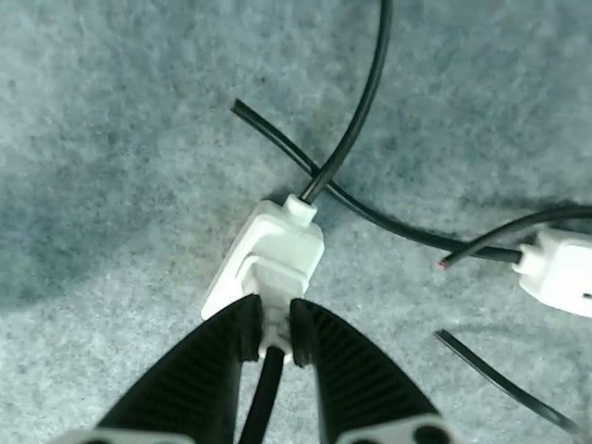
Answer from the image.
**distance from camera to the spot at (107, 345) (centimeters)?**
approximately 17.8 centimeters

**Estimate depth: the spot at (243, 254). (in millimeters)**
approximately 140 millimeters

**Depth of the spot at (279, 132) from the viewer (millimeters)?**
approximately 146 millimeters

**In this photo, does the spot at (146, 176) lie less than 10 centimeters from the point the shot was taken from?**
no

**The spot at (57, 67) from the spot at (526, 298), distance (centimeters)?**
approximately 20.1 centimeters

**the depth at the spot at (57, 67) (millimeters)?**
approximately 133 millimeters

